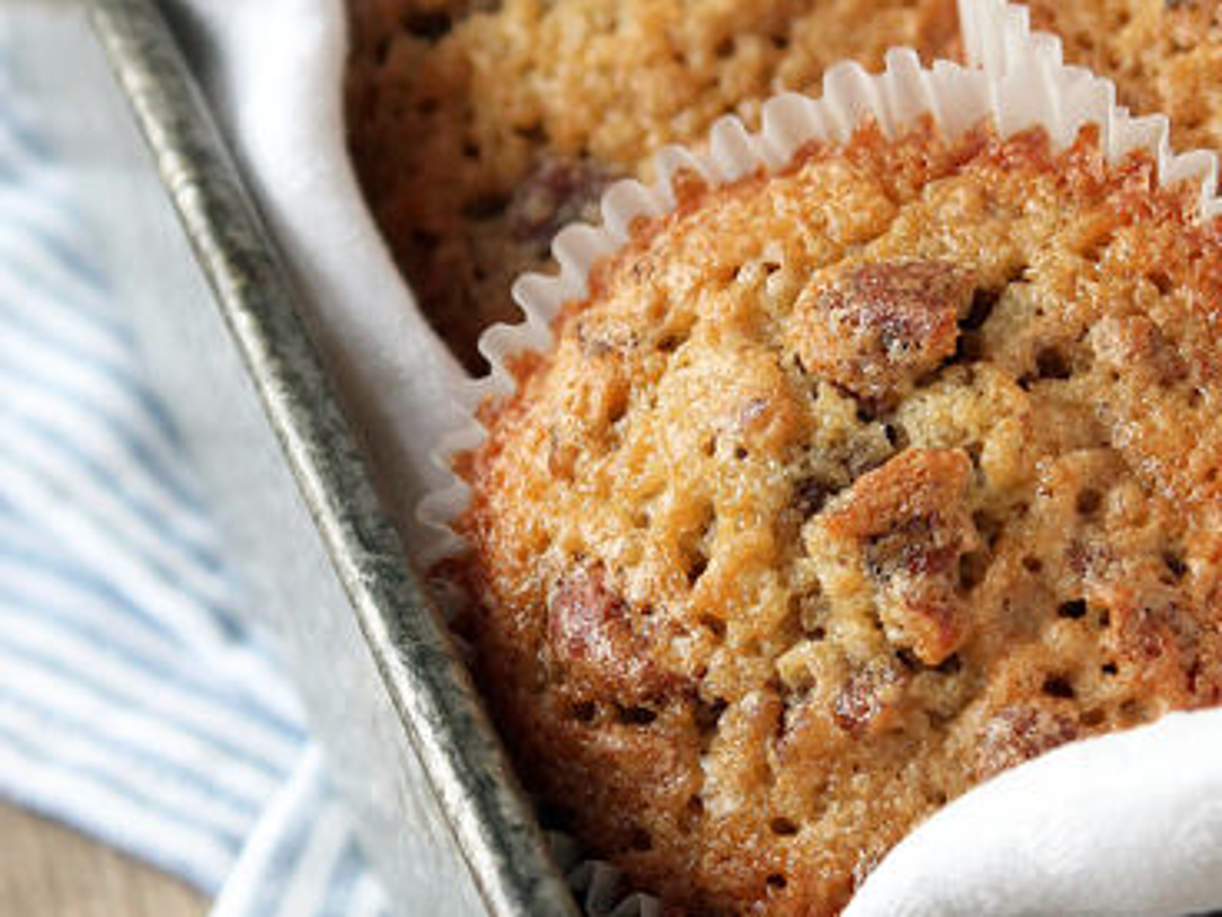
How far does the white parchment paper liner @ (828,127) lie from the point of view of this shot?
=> about 32.0 cm
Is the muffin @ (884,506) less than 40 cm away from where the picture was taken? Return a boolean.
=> true
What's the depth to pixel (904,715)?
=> about 28.3 cm
